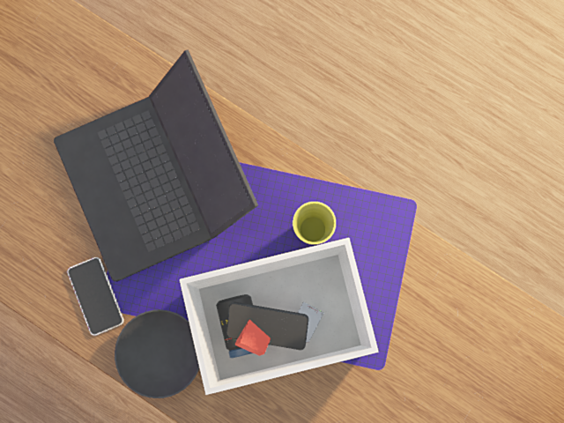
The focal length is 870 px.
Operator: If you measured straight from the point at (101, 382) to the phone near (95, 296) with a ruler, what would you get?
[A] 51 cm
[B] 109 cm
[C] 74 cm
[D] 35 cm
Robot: [C]
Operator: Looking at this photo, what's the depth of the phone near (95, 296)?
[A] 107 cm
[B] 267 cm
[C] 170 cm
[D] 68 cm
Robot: [C]
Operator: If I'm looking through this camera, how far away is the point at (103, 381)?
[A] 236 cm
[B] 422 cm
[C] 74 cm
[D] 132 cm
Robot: [A]
